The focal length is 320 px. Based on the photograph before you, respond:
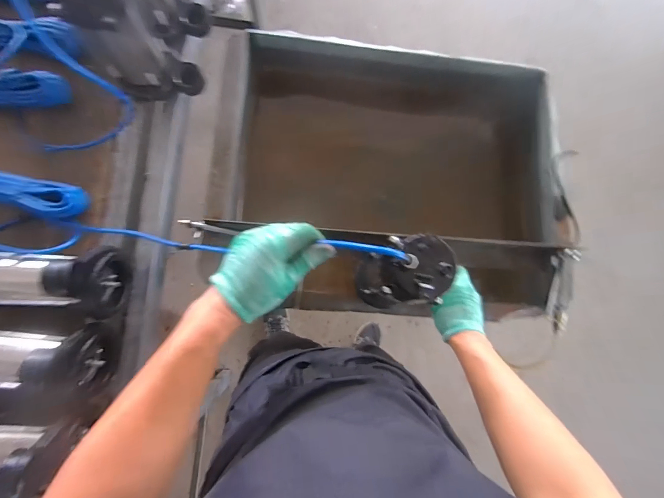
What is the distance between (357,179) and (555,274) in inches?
19.78

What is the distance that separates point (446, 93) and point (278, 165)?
0.438 m

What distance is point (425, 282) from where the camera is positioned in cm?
40.5

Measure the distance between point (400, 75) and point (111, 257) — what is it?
70.6 centimetres

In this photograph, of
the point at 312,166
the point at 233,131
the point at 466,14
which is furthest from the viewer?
the point at 466,14

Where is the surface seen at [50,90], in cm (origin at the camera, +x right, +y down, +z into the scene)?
(-53.6, -30.2, 60.2)

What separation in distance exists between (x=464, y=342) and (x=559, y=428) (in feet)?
0.490

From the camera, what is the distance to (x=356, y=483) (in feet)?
0.782

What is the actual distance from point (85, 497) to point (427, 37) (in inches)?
90.99

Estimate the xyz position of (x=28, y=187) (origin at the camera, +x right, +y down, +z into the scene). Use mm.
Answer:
(-542, -110, 565)

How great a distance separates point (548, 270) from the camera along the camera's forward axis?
652 mm

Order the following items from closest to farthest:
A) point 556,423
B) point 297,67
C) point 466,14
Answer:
1. point 556,423
2. point 297,67
3. point 466,14

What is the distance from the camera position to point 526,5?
1.620 metres

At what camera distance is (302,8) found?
1.949m

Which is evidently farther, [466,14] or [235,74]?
[466,14]

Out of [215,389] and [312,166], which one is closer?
[312,166]

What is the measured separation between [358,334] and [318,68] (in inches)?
38.80

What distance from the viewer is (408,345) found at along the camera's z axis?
130.7 centimetres

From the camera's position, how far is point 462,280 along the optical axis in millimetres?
555

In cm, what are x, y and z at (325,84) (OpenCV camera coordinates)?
(-1.7, -40.2, 77.7)

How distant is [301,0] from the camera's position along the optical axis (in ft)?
6.330

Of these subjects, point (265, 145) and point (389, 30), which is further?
point (389, 30)

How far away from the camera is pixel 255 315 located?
1.105 ft
